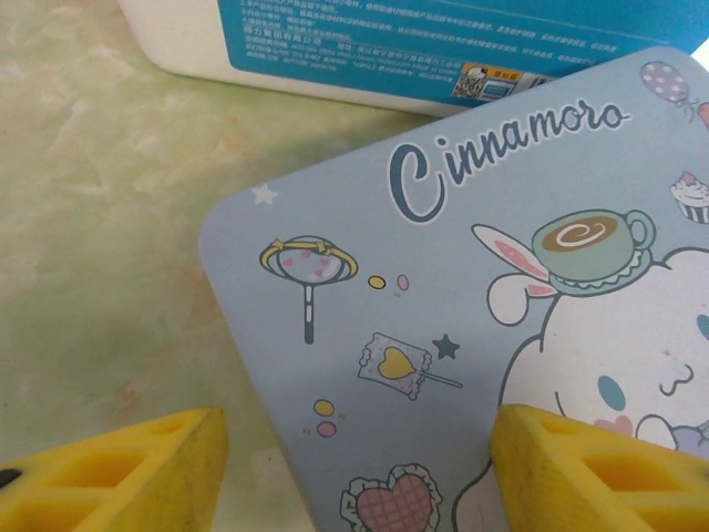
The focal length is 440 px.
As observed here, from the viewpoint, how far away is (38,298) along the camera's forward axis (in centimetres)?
16.2

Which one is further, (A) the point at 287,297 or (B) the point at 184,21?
(B) the point at 184,21

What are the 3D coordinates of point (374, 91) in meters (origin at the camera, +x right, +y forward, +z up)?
(0.010, 0.201, 0.081)

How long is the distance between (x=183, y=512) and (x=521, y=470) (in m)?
0.06

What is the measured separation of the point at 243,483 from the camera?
148 millimetres

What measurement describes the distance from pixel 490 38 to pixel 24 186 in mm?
198

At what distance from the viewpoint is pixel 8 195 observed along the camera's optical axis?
17.7cm

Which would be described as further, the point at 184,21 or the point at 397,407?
the point at 184,21

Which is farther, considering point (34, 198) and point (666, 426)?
point (34, 198)

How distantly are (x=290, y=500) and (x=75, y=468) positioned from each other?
97 millimetres

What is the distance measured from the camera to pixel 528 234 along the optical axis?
116 mm

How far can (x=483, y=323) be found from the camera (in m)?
0.10

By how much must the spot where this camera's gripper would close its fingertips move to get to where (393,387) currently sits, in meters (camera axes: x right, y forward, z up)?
(0.008, 0.003, 0.002)

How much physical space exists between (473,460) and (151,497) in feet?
0.21

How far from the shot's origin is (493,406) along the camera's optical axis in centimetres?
9.9

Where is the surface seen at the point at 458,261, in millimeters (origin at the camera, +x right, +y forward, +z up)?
(26, 111, 1)

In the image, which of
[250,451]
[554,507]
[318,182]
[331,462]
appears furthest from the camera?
[250,451]

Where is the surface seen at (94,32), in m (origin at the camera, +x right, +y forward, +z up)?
(-0.130, 0.216, 0.117)

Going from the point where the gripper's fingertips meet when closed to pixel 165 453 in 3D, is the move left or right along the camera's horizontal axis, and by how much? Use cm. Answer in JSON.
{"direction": "left", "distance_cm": 3.1}

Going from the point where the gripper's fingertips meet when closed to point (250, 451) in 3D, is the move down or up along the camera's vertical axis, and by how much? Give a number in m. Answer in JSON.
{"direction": "down", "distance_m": 0.035}

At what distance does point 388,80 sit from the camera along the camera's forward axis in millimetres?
193

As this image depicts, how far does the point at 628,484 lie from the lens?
7.0 centimetres

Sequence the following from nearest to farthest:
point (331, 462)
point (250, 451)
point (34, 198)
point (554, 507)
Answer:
point (554, 507), point (331, 462), point (250, 451), point (34, 198)

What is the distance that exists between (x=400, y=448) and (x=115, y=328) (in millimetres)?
121

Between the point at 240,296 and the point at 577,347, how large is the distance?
0.08 meters

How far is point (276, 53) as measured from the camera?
18.5cm

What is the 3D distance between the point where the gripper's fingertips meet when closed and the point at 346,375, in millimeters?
7
